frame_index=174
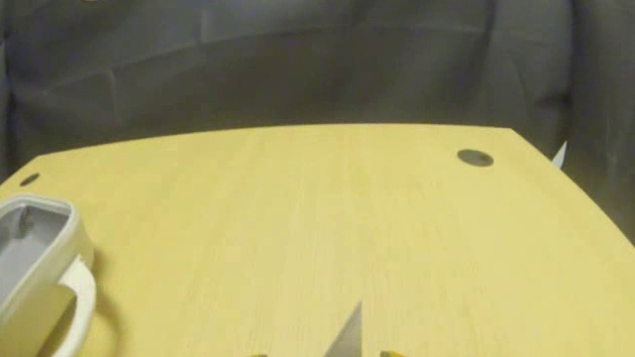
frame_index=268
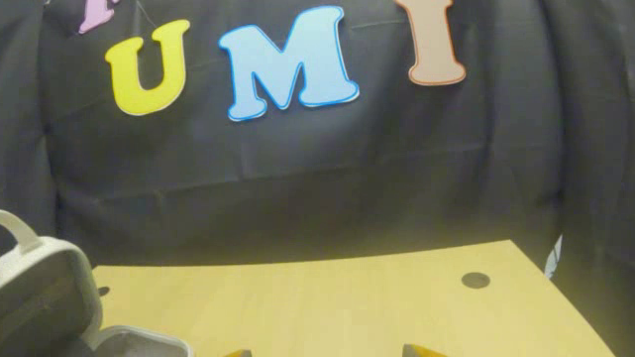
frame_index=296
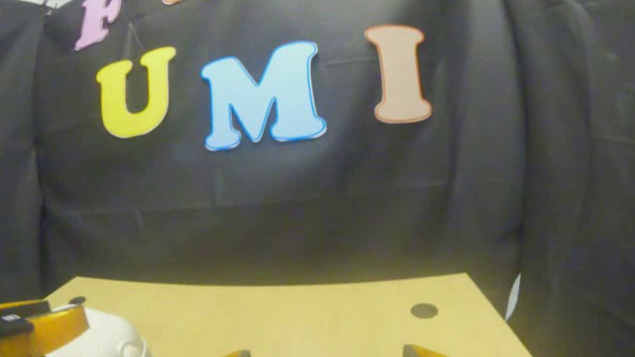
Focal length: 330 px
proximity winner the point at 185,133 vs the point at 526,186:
point at 526,186
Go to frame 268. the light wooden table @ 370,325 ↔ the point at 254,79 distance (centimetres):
69.7
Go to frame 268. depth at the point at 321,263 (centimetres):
65.7
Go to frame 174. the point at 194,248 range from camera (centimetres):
29.5
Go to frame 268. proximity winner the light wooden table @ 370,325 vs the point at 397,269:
light wooden table @ 370,325
